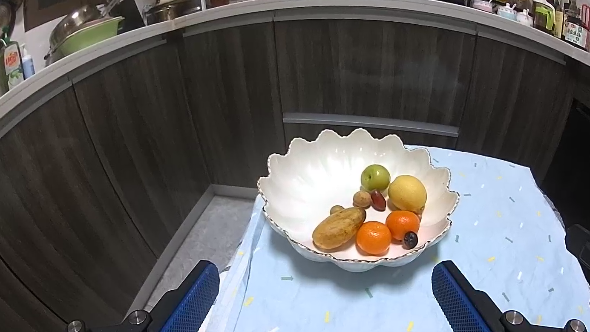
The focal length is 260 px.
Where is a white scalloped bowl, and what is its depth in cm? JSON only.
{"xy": [311, 171], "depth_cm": 44.8}
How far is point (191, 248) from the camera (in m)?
0.944
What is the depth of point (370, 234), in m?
0.320
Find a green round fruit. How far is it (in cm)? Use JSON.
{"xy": [375, 177], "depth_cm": 40.2}
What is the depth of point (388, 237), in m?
0.323
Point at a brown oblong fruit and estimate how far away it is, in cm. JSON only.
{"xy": [338, 228], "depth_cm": 32.2}
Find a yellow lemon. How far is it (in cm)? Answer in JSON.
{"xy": [407, 192], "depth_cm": 36.9}
